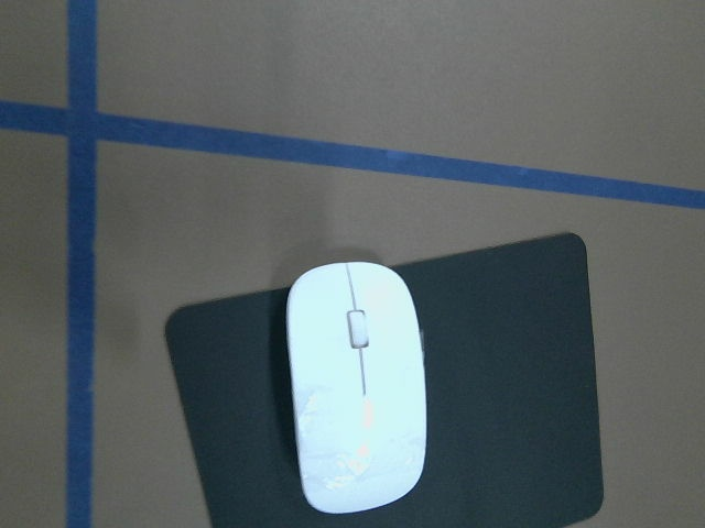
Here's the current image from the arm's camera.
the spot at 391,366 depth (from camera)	8.3 inches.
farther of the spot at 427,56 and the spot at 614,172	The spot at 614,172.
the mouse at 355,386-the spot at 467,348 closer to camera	The mouse at 355,386.
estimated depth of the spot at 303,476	8.1 inches.
